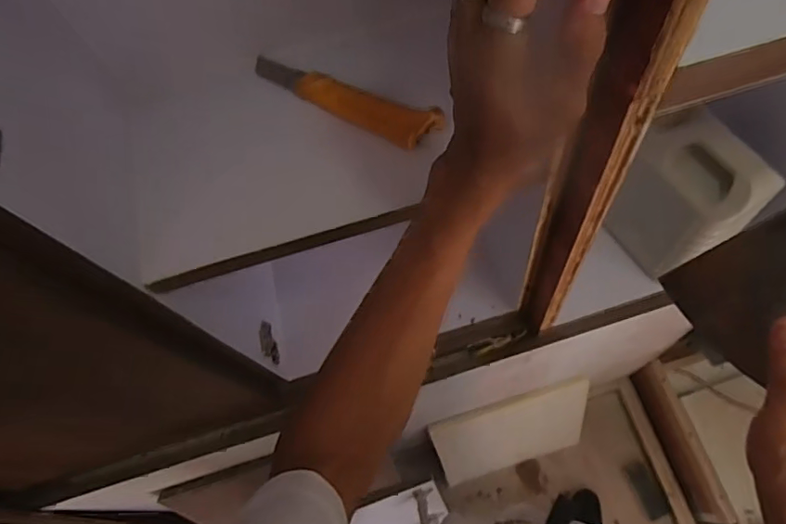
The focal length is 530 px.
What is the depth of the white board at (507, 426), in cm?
114.3
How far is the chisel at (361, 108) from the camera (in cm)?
45.0
